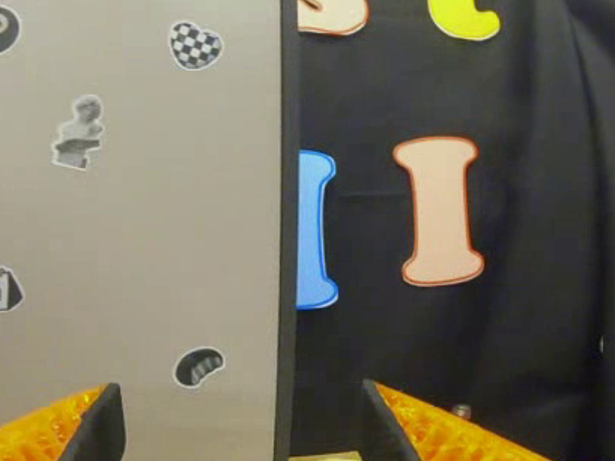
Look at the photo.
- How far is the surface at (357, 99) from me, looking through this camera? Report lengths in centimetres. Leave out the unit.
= 86.1
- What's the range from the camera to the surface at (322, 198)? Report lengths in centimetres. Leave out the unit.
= 85.4
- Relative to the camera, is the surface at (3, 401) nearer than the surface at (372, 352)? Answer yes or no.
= yes
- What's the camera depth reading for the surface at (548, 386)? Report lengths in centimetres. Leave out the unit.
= 88.3
